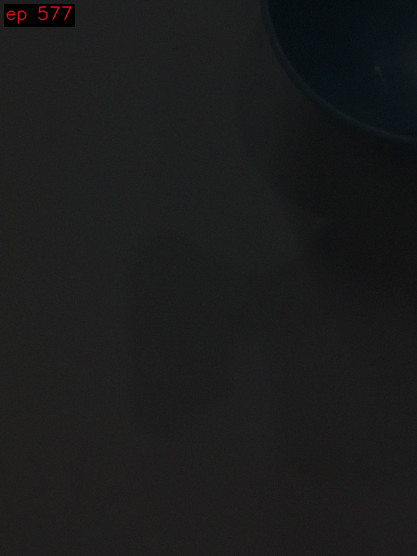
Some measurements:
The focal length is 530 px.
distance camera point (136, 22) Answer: About 30.4 centimeters
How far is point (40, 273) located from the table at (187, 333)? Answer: About 9.9 centimeters
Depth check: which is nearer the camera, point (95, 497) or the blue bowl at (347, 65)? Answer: The blue bowl at (347, 65)
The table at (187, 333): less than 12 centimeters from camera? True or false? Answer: False
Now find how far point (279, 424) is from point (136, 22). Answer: About 23.4 centimeters
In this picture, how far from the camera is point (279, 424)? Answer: About 25.1 centimeters
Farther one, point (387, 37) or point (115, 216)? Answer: Point (115, 216)
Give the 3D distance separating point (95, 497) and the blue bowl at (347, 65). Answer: About 24.5 centimeters
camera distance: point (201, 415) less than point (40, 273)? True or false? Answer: True
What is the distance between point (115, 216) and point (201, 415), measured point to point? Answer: About 11.7 centimeters
